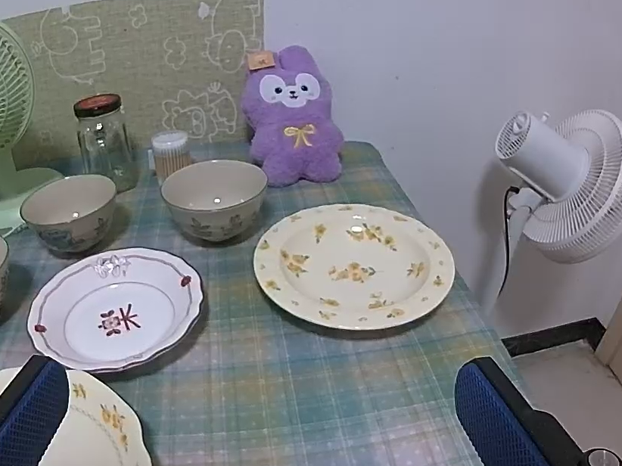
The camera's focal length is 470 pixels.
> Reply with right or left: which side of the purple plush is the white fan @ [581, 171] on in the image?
Right.
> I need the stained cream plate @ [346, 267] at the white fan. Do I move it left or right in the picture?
Right.
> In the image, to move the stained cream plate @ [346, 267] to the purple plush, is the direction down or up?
Up.
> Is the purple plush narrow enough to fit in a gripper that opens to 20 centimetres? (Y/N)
Y.
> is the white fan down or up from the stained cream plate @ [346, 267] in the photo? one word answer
Up.
